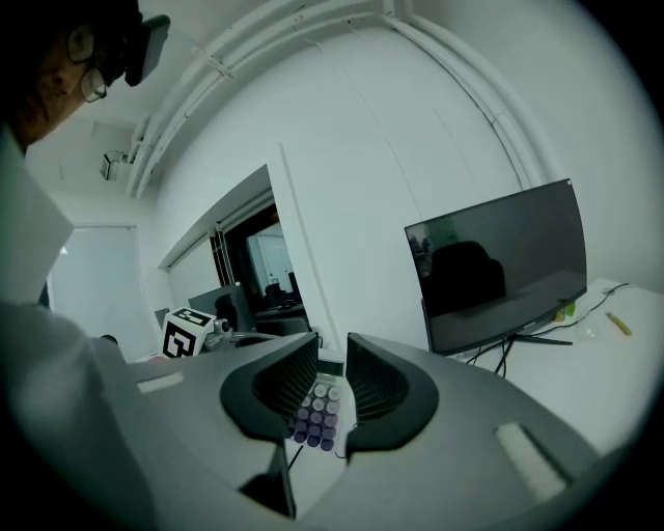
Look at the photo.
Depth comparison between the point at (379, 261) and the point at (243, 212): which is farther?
point at (243, 212)
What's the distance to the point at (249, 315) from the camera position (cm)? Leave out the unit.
52.1
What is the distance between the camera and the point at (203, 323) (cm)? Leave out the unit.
19.1
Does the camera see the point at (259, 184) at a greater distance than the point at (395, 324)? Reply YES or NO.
YES
